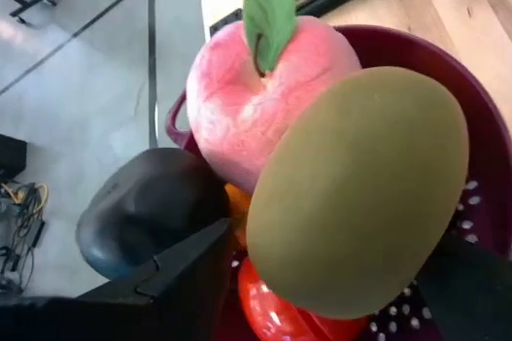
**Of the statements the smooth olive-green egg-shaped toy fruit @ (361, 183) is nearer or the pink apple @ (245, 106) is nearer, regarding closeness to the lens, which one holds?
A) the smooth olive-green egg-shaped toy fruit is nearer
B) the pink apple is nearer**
A

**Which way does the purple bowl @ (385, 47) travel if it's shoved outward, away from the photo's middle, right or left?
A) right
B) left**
A

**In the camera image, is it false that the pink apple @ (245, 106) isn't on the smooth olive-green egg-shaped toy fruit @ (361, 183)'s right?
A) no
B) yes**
A

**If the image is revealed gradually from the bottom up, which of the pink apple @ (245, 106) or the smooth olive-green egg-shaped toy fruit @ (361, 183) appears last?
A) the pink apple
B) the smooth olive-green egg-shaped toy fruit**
A

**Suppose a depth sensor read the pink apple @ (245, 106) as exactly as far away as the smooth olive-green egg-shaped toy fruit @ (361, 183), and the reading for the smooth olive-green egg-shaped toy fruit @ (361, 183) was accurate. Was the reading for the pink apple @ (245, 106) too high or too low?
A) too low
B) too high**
A

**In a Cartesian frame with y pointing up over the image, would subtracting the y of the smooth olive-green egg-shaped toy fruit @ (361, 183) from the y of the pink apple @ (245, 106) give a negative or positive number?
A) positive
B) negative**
A

